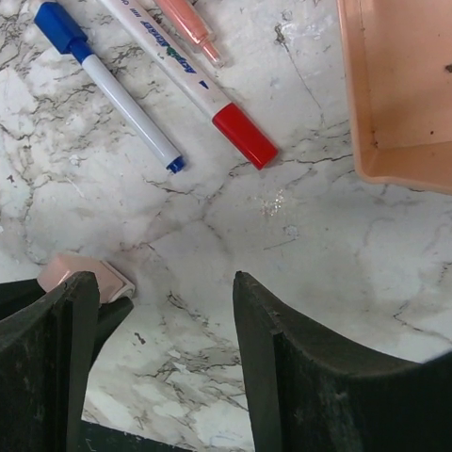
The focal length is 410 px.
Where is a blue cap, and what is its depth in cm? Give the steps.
Position in the image: (57, 25)
Endpoints: (52, 42), (75, 22)
Span in pixels = √((75 − 52)² + (42 − 22)²) = 30 px
Physical span ≈ 1.5 cm
Distance = focal length × physical span / span in pixels = 410 × 1.5 / 30 = 20.5 cm
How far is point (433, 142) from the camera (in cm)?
14.9
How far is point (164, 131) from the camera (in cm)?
20.4
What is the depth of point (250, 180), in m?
0.19
